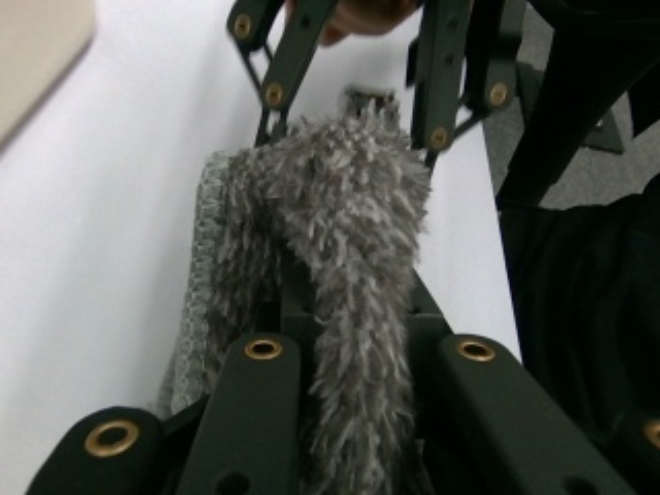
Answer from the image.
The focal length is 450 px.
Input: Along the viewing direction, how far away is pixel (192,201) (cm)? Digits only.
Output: 23.2
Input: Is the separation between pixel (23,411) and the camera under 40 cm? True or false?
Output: True
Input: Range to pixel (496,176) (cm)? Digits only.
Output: 122.6
